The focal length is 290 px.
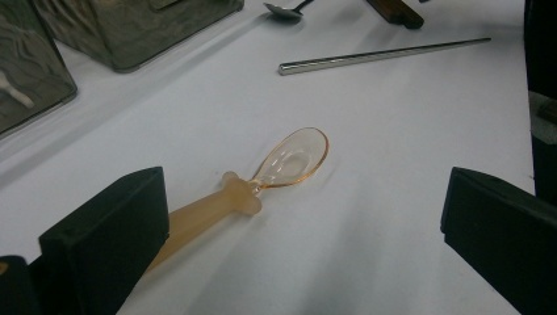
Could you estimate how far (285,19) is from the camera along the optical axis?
0.923 ft

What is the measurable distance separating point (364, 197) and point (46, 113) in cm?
19.4

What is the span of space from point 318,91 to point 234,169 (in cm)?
9.6

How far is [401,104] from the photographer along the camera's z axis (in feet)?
0.709

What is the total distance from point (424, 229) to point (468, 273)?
0.089 feet

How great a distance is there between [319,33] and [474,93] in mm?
145

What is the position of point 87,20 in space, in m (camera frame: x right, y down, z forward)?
(-0.119, -0.086, 0.176)

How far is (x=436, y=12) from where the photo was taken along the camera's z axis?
33.3cm

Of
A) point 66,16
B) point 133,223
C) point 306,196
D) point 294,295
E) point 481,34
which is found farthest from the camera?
point 481,34

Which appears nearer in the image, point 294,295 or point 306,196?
point 294,295

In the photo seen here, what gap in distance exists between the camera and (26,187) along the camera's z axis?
0.459 feet

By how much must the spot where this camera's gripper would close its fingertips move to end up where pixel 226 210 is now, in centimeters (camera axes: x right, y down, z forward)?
(-3.5, 1.8, 2.4)

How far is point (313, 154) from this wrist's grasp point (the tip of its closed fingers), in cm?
6.3

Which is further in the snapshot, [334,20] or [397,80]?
[334,20]

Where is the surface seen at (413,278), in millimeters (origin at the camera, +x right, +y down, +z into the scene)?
(63, 57, 133)

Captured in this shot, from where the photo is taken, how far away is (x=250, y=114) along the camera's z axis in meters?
0.190

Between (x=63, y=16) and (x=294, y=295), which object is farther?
(x=63, y=16)

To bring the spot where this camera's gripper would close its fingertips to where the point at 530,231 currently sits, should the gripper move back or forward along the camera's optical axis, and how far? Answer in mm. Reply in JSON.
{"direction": "back", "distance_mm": 52}

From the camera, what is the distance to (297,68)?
224mm

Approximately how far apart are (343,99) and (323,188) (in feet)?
0.273

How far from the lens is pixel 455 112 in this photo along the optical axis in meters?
0.217

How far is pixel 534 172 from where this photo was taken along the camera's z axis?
186 millimetres

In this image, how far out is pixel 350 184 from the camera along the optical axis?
164mm

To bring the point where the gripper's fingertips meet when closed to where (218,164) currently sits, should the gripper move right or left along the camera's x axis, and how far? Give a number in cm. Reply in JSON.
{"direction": "left", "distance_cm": 4.3}

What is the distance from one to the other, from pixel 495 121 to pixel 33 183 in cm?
30.1

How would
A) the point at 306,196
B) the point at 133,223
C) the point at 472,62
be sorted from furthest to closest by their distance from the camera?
the point at 472,62 → the point at 306,196 → the point at 133,223

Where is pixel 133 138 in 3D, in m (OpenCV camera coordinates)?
(-0.085, -0.011, 0.166)
